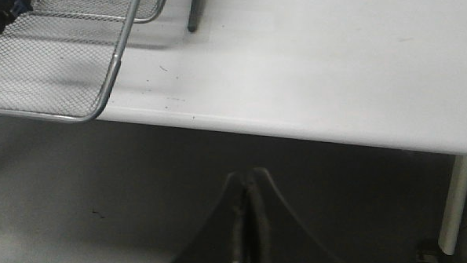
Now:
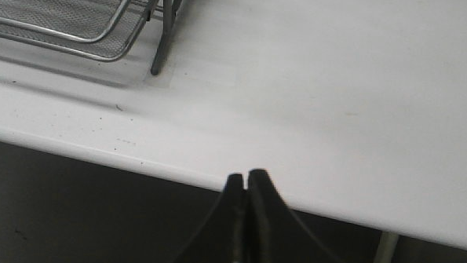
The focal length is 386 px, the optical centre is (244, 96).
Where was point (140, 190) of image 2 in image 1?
[200, 161]
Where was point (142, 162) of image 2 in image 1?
[193, 116]
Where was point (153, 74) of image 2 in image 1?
[191, 31]
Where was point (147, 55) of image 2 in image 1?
[182, 14]
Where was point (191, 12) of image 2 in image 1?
out of view
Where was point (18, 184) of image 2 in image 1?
[87, 169]
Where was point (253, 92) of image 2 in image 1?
[295, 33]
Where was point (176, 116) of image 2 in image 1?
[220, 69]
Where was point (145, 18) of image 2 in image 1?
out of view
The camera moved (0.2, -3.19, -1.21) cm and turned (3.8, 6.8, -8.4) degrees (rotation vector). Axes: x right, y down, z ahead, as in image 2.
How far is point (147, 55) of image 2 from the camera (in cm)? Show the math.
Same point in image 1: (182, 14)
Lens distortion: small
With the camera's turn undone = (182, 14) rotated by (-3.8, -6.8, 8.4) degrees = (146, 27)
Shift in y = 27 - 55 = -28 px
Pixels from centre = 27 - 96 = -69 px
Depth = (focal length × move down - pixels from centre × move ahead) / shift = (386 × (-3.19) - (-69) × (-1.21)) / (-28) = (-1231.34 - 83.49) / (-28) = -1314.83 / (-28) = 47.0 cm
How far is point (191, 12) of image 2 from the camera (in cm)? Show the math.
Same point in image 1: out of view, so can't triangulate
Depth by eye ≈ 52.1 cm
